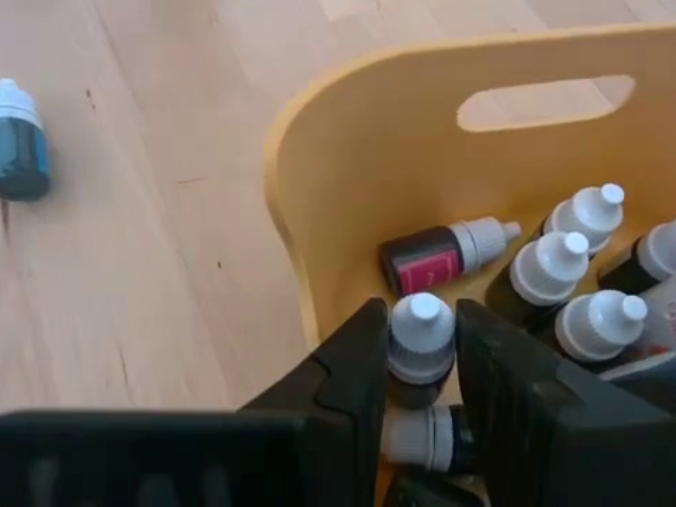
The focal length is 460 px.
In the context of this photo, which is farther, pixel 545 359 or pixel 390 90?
pixel 390 90

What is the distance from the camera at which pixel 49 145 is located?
18.2cm

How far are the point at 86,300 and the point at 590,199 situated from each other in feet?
0.52

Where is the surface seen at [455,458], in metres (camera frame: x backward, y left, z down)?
(-0.114, -0.030, 0.052)

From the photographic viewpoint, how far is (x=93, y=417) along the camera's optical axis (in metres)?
0.04

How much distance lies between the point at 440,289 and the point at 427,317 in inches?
2.25

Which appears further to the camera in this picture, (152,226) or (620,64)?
(152,226)

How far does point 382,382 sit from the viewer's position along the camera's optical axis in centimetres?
8.8

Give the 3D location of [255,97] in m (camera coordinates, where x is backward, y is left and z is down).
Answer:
(-0.191, 0.033, -0.064)

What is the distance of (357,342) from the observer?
81mm

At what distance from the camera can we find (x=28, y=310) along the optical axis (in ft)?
0.51

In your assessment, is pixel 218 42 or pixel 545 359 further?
pixel 218 42

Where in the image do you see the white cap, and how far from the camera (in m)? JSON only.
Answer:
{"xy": [421, 338], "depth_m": 0.097}

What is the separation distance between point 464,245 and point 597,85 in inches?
4.62

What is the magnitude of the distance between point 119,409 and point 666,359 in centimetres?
14.7

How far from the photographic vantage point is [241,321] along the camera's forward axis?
0.15 meters

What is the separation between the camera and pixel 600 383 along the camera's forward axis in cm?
6.5

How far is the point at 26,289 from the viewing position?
0.521 feet
